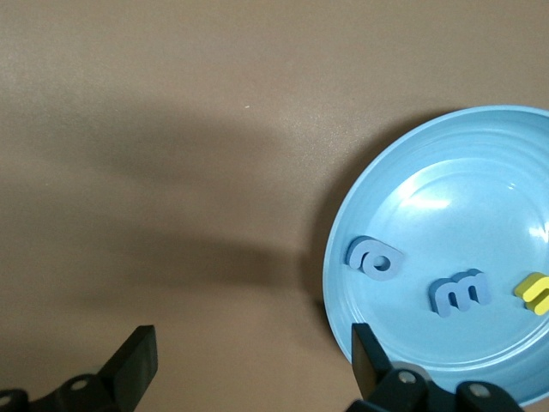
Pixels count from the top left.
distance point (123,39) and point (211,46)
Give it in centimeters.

Straight line: 5.2 centimeters.

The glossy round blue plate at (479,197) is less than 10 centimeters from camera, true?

nope

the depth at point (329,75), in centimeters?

Its depth is about 20.0 centimeters.

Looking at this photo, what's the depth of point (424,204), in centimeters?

Around 21.0 centimeters.

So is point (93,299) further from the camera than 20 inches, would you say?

nope

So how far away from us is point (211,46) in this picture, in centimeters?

About 19.5 centimeters from the camera.

